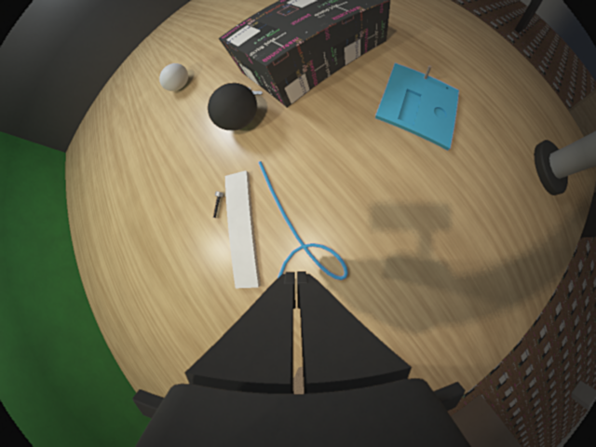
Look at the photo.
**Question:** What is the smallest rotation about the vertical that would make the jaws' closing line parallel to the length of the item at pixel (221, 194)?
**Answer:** 78 deg

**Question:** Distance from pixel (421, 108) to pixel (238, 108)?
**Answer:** 22.8 centimetres

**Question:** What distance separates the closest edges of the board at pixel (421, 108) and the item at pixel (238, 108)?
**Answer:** 15.0 centimetres

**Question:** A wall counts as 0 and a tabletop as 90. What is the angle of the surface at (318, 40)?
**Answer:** 0 deg

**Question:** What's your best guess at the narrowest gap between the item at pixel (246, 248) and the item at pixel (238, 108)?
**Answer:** 5.7 centimetres

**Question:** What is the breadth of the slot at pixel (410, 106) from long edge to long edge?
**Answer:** 2.2 centimetres

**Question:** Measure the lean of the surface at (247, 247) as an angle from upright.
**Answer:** 90 deg

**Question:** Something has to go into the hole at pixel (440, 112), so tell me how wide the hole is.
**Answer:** 1.9 centimetres

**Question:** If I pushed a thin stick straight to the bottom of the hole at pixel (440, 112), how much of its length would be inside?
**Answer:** 0.4 centimetres

